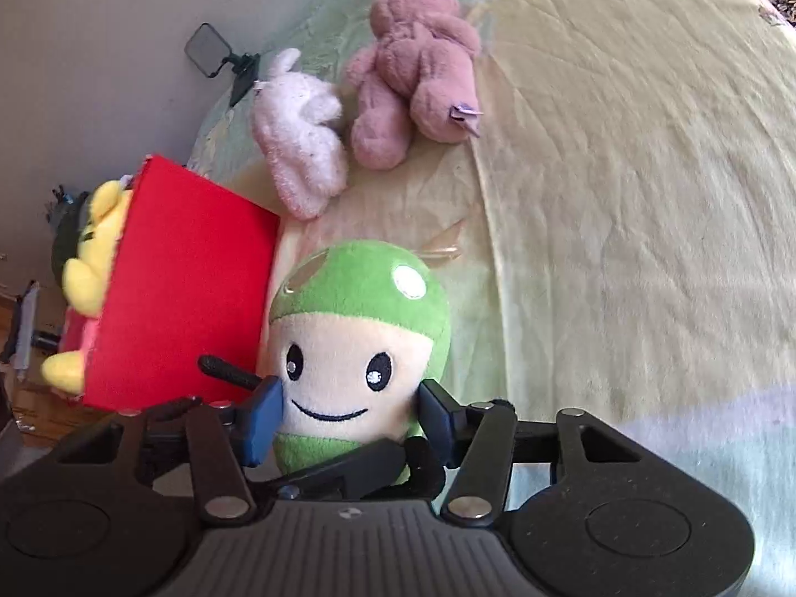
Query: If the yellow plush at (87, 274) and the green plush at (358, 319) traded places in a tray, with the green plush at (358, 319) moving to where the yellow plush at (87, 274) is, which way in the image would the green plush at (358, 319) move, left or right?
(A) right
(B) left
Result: (B) left
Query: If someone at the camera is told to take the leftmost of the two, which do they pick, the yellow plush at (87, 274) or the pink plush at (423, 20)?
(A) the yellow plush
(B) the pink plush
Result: (A) the yellow plush
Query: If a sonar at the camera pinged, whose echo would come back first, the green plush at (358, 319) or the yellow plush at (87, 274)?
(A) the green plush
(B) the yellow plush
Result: (A) the green plush
